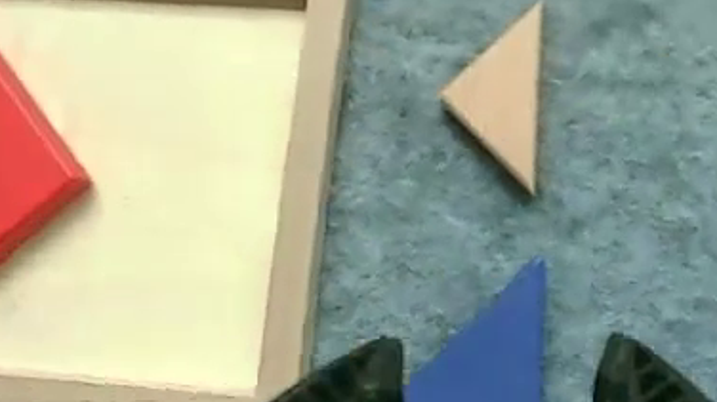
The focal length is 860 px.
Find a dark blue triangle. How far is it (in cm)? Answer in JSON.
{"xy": [491, 383], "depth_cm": 19.8}
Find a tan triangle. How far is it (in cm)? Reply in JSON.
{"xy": [502, 103], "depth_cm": 20.6}
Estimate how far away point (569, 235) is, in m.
0.209
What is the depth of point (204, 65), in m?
0.221
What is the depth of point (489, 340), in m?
0.199
